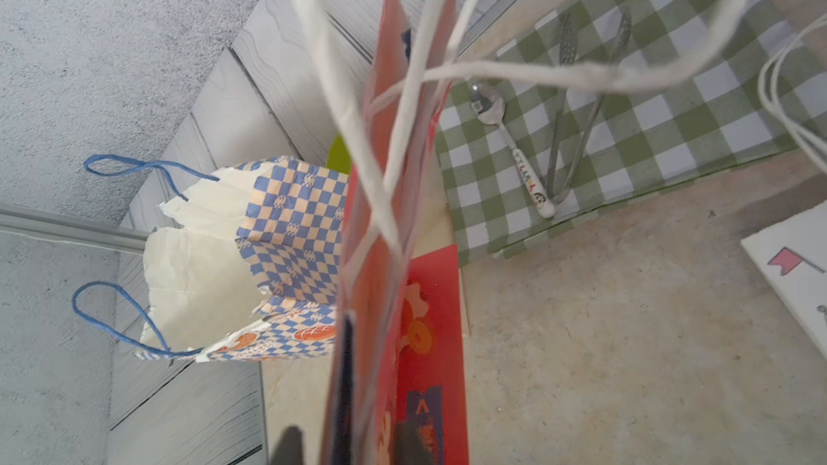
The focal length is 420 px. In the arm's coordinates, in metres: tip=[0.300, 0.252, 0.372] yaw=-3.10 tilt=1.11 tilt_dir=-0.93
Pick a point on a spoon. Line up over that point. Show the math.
Spoon: at (494, 103)
Going straight down, the gripper lands at: (707, 393)
Error right in the image ≈ -0.127 m
Error up in the image ≈ 0.282 m
Image right, in the arm's axes = (cos(yaw), sin(yaw)) = (cos(-3.10), sin(-3.10)) = (-0.999, -0.042)
Image up, in the arm's axes = (-sin(yaw), cos(yaw)) = (0.042, -0.999)
Move = error right × image right + error up × image up = -0.127 × (-0.999, -0.042) + 0.282 × (0.042, -0.999) = (0.139, -0.276) m
Goal = tip + move = (0.300, 0.252) + (0.139, -0.276) = (0.439, -0.024) m
Distance to move = √(0.139² + (-0.276)²) = 0.309 m
Already lined up (within 0.02 m)? 0.309 ≥ 0.02, so no
